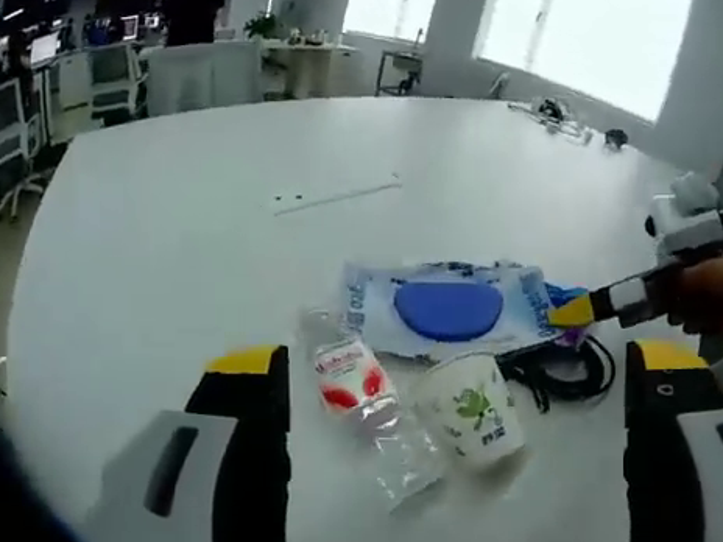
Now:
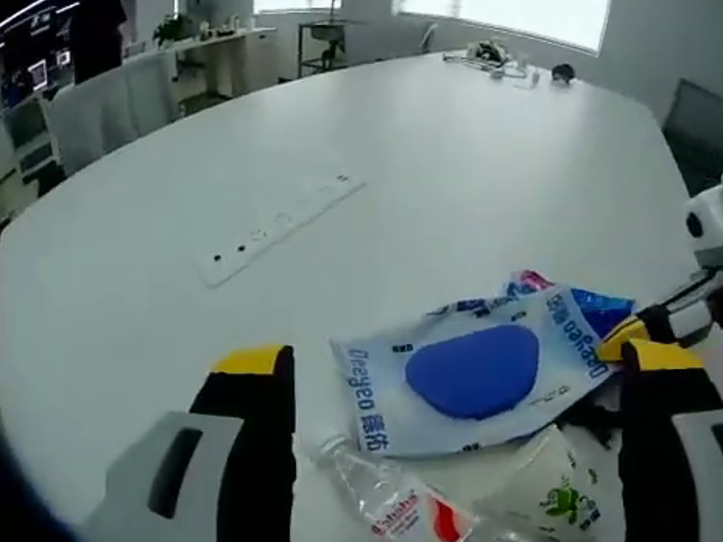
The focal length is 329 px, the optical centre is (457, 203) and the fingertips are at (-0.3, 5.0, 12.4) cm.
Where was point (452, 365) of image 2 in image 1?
[431, 299]
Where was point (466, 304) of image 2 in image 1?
[457, 265]
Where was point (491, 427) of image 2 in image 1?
[444, 347]
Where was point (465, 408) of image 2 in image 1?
[429, 330]
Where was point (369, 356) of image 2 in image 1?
[372, 279]
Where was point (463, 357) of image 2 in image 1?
[441, 296]
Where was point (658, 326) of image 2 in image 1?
[601, 300]
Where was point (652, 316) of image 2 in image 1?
[599, 294]
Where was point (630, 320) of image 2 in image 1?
[581, 295]
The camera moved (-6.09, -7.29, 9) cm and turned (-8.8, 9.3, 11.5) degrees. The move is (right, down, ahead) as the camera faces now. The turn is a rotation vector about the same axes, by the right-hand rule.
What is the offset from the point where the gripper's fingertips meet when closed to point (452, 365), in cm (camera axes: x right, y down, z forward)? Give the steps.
Match in image 1: (431, 299)
Lens distortion: too large to triangulate
Depth ~ 23.7 cm
Right of the camera ~ -0.4 cm
Down from the camera ~ 12.7 cm
Offset = (right, down, depth) - fingertips = (-0.4, 12.7, 23.7) - (-0.3, 5.0, 12.4) = (-0.1, 7.7, 11.3) cm
Is that point where the fingertips would close? no
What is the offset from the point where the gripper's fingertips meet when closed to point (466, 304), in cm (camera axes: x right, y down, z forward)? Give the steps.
Match in image 1: (457, 265)
Lens distortion: small
With the camera's turn undone = (457, 265) rotated by (8.8, -9.3, -11.5) degrees = (411, 218)
Disparity in y = 218 - 304 = -86 px
Pixels from centre = 218 - 203 = 15 px
Depth = (focal length * move down - pixels from centre * move ahead) / disparity = (329 * (-7.29) - 15 * 9) / (-86) = (-2398.41 - 135) / (-86) = -2533.41 / (-86) = 29.5 cm
Right of the camera ~ 0.8 cm
Down from the camera ~ 9.3 cm
Offset = (right, down, depth) - fingertips = (0.8, 9.3, 29.5) - (-0.3, 5.0, 12.4) = (1.1, 4.3, 17.1) cm
Is that point where the fingertips would close? no
